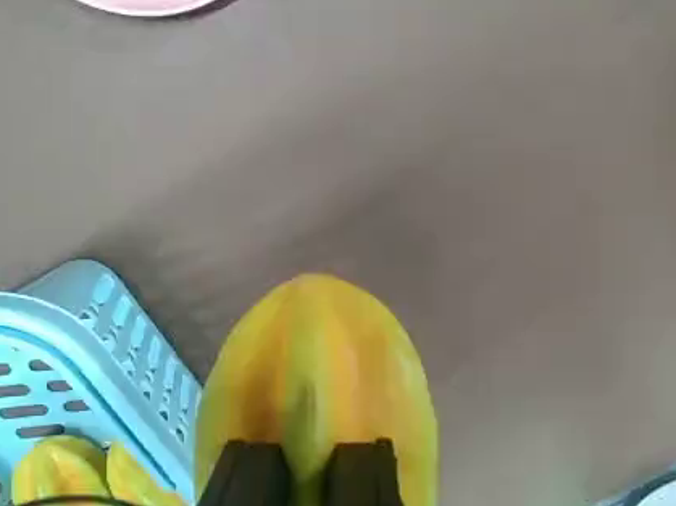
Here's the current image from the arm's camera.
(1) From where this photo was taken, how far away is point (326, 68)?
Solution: 17.1 in.
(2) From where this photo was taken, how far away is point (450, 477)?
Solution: 22.0 in.
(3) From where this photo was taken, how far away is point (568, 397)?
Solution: 21.2 in.
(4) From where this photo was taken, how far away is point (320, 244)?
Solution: 18.7 in.
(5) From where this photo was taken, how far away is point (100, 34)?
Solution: 16.4 in.
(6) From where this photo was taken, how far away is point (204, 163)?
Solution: 17.7 in.
